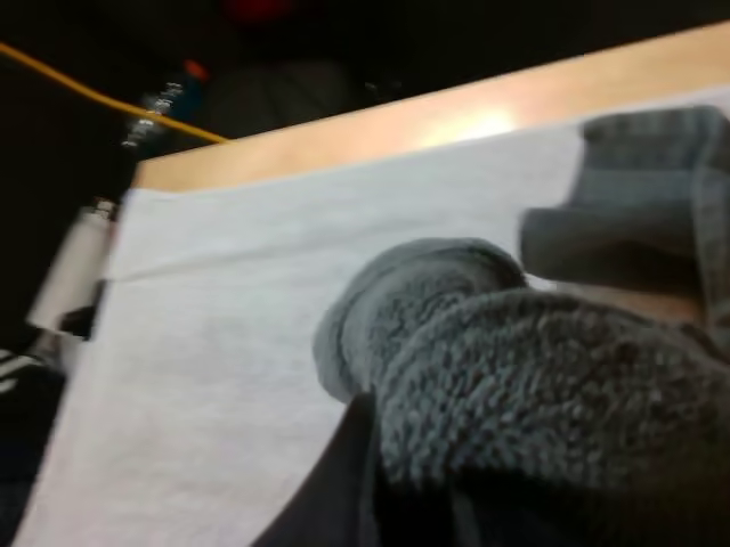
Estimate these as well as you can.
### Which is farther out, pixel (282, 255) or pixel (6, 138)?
pixel (6, 138)

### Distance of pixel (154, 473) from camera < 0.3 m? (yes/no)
no

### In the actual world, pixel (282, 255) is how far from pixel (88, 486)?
0.278 m

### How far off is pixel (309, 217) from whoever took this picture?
0.637 m

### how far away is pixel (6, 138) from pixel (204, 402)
0.676 m

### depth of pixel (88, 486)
0.645 m

